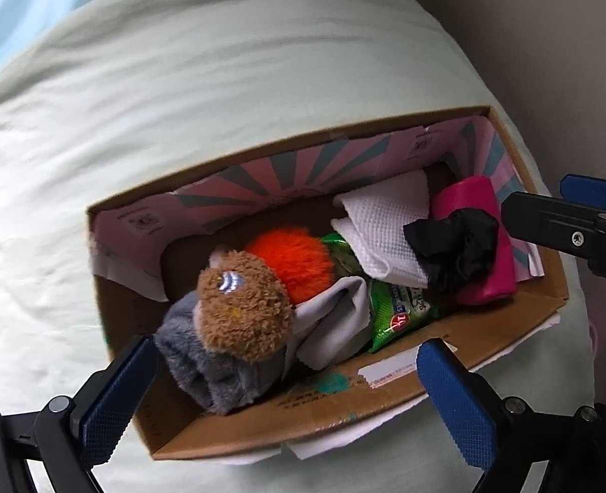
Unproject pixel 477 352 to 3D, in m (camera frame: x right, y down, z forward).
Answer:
(0.112, 0.066, 0.166)

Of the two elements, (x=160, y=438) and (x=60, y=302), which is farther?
(x=60, y=302)

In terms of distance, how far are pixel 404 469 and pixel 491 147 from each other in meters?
0.30

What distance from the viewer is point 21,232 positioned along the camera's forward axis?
25.3cm

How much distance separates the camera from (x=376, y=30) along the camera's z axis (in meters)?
0.33

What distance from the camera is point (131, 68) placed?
11.60 inches

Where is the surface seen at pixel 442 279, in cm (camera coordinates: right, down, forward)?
(10.5, 2.4, 21.5)

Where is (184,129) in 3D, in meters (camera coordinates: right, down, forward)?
(-0.116, -0.118, 0.277)

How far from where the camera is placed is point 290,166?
21.2 centimetres

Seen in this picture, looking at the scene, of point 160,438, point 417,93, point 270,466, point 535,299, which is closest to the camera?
point 160,438

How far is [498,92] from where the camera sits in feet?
1.52

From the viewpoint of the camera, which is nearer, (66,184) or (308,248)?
(308,248)

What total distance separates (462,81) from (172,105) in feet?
1.15

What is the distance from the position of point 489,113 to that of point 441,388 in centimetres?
22.9

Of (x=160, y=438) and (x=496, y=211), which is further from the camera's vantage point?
(x=496, y=211)

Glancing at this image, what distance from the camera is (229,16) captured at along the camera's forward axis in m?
0.32

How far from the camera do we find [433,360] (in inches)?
3.83

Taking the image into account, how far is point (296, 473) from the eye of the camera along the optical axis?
22.5 cm

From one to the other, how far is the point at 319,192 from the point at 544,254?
19.3cm

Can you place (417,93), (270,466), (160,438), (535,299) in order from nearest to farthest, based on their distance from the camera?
(160,438), (535,299), (270,466), (417,93)

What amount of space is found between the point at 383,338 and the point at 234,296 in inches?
4.83

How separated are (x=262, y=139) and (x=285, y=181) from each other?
0.07 metres

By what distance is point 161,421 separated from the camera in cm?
16.6
